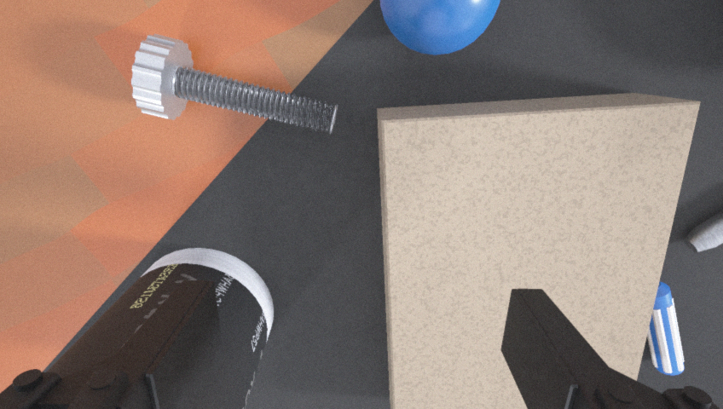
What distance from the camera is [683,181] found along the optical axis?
17.8cm

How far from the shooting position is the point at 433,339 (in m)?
0.16

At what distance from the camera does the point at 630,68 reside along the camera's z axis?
6.34 inches

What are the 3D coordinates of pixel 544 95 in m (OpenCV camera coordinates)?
(0.075, -0.045, 0.164)

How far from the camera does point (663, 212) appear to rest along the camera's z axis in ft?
0.47

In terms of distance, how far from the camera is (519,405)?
0.18 m

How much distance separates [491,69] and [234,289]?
0.14m

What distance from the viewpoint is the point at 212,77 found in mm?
145

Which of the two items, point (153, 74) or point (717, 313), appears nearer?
point (153, 74)

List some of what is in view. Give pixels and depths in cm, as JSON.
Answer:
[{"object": "screwdriver", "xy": [665, 334], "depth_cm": 19.1}, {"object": "bolt", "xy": [177, 83], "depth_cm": 14.4}, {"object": "box", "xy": [522, 226], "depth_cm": 14.6}]

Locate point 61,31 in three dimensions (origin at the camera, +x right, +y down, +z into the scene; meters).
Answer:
(-0.116, -0.067, 0.155)

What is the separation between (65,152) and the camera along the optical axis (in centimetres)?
17.1

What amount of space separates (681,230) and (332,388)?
0.19m

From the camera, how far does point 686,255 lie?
0.19 m

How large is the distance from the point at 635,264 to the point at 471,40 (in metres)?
0.10

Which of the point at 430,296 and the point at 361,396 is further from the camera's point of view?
the point at 361,396

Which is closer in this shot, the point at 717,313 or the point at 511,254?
the point at 511,254

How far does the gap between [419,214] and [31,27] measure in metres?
0.17
